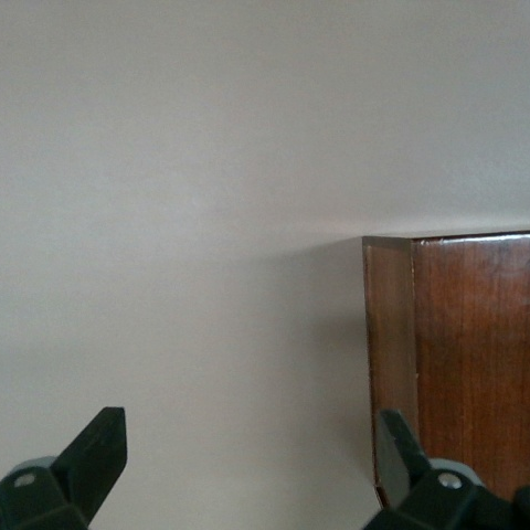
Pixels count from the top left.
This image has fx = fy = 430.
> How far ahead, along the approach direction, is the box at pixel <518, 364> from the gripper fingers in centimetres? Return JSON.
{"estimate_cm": 18.6}
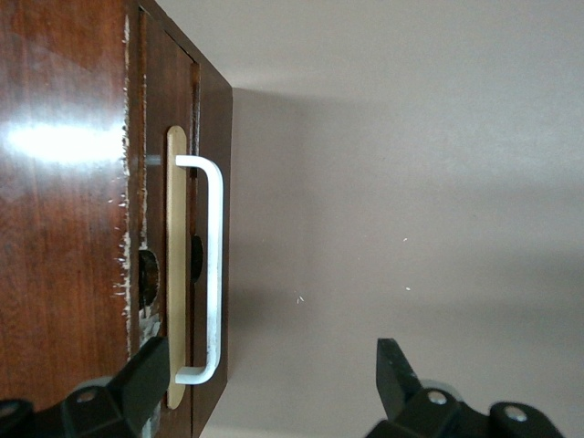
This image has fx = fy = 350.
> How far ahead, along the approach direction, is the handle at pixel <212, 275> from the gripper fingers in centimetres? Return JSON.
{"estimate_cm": 8.9}
